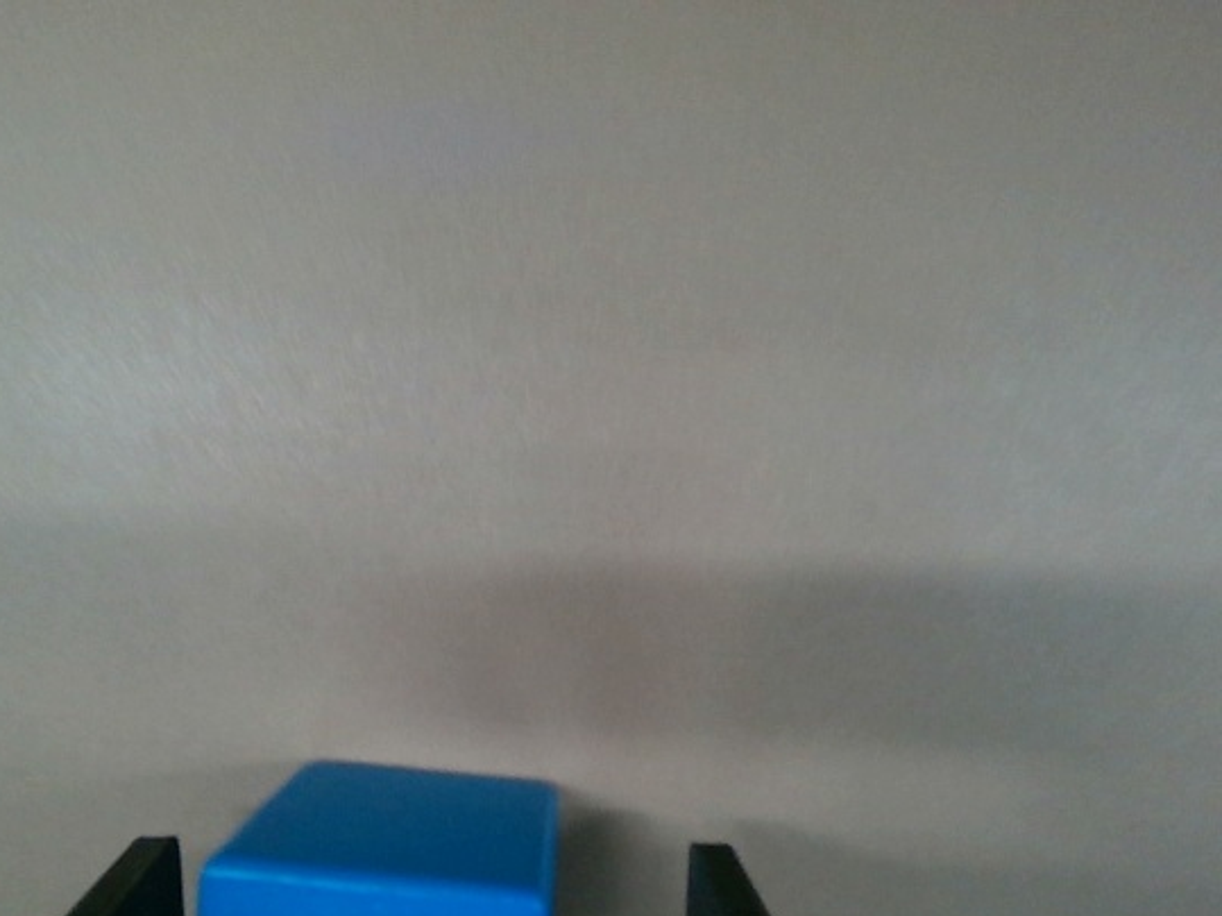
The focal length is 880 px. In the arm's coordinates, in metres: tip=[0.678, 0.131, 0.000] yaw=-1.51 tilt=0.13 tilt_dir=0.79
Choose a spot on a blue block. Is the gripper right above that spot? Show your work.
Blue block: at (377, 908)
Going straight down, the gripper lands at: (444, 867)
Offset right in the picture ≈ -0.002 m
Offset up in the picture ≈ 0.011 m (measured in the arm's xy plane; from this camera angle, the point appears below the landing spot)
Picture right, in the arm's axes = (cos(yaw), sin(yaw)) = (cos(-1.51), sin(-1.51)) = (0.061, -0.998)
Picture up, in the arm's axes = (-sin(yaw), cos(yaw)) = (0.998, 0.061)
Move = offset right × picture right + offset up × picture up = -0.002 × (0.061, -0.998) + 0.011 × (0.998, 0.061) = (0.011, 0.003) m
New position = tip + move = (0.678, 0.131) + (0.011, 0.003) = (0.689, 0.134) m
Distance to move = √(0.011² + 0.003²) = 0.011 m
Lined up (within 0.02 m)? 0.011 < 0.02, so yes
